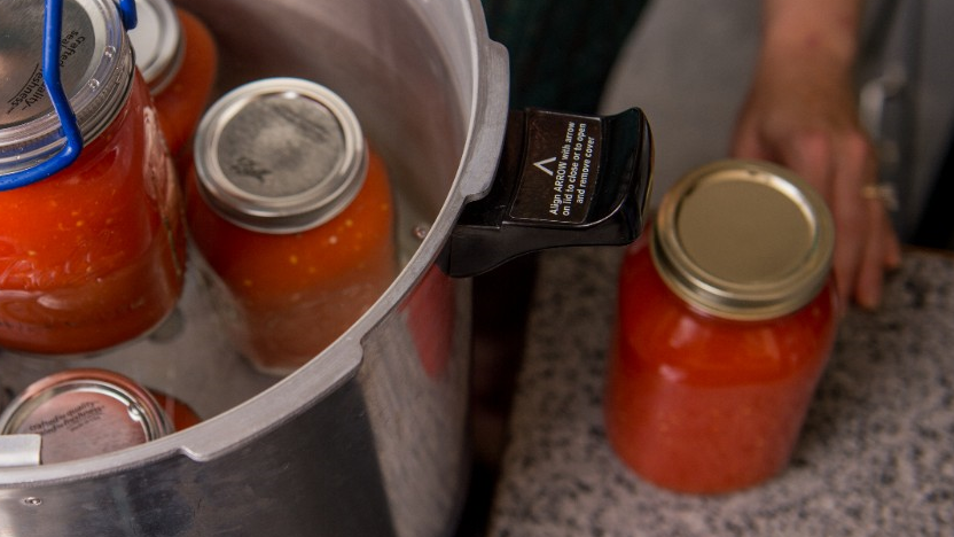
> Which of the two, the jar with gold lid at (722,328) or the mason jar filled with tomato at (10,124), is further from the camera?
jar with gold lid
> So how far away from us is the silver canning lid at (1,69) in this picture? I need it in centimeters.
60.1
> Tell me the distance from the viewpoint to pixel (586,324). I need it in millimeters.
796
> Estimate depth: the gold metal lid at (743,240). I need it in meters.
0.674
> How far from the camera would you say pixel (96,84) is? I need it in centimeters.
58.7
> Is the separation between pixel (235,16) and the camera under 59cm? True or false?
false
